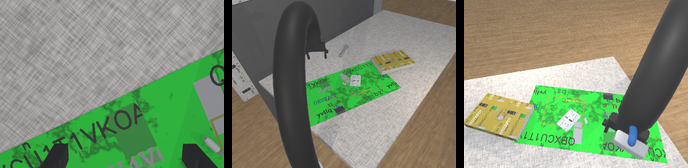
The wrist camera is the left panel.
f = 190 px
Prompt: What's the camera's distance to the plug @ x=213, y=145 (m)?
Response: 0.255 meters.

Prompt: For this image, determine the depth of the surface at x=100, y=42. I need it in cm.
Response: 24.4 centimeters.

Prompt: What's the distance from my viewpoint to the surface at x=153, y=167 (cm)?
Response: 27.0 centimeters.

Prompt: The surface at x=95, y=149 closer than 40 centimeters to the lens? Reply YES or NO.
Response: YES.

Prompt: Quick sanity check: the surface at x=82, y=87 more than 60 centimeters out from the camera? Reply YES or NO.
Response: NO.

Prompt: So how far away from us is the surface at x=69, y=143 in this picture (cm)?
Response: 26.3 centimeters.

